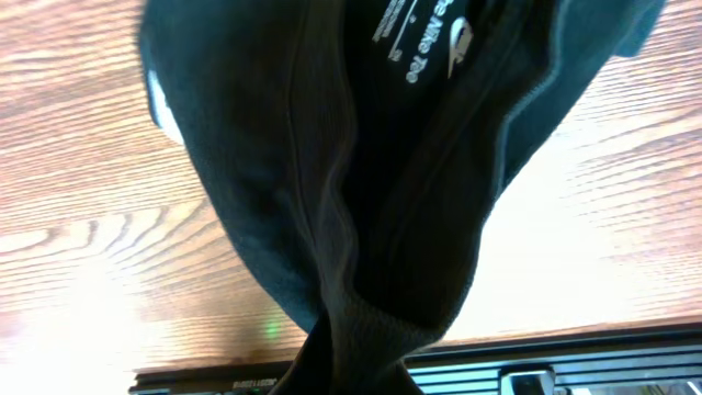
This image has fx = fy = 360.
Need depth of point (597,153) from the camera. Tell me briefly. Roughly 21.0 centimetres from the viewpoint.
Give me the depth of point (550,145). Tell me briefly. About 20.9 centimetres.
How far do you reckon point (462,20) is from point (94,54)? Tell me briefly. Somewhere around 18.9 centimetres.
Which has the lower depth value, point (462,20) or point (94,54)? Answer in a sentence. I'd say point (462,20).
what is distance of point (264,75) to the camera
Tell me briefly. Somewhere near 18.3 centimetres.
I want to know how far point (264,75) is from point (550,145). Answer in a sentence. They're about 16.7 centimetres apart.
From this vantage point, how far off is point (630,128)? Tell me briefly. Approximately 20.0 centimetres.
